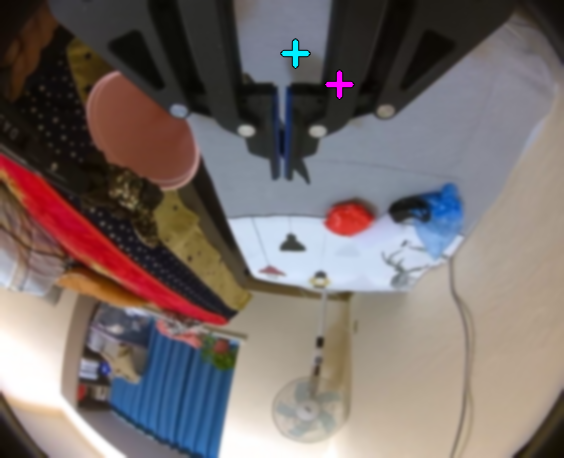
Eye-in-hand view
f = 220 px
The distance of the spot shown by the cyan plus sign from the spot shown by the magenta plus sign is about 6.3 inches.
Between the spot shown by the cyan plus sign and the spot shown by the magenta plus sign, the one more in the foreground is the spot shown by the magenta plus sign.
